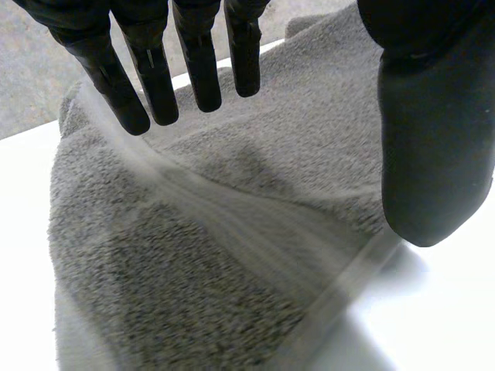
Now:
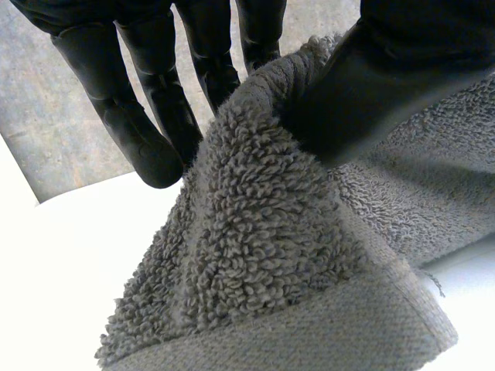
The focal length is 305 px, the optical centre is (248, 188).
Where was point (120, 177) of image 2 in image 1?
[16, 135]
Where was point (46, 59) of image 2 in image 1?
out of view
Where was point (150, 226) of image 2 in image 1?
[41, 173]
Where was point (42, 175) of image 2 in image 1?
out of view
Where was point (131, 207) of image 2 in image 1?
[23, 160]
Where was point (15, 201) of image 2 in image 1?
out of view
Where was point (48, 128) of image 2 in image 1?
out of view
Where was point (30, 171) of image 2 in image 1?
out of view
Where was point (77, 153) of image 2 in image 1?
out of view
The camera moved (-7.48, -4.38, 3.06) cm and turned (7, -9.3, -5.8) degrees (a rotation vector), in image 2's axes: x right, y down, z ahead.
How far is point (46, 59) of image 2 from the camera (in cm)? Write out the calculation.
Same point in image 1: out of view, so can't triangulate
Depth by eye ≈ 55.4 cm
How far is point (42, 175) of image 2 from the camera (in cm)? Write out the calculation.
Same point in image 1: out of view, so can't triangulate
Depth by eye ≈ 61.4 cm
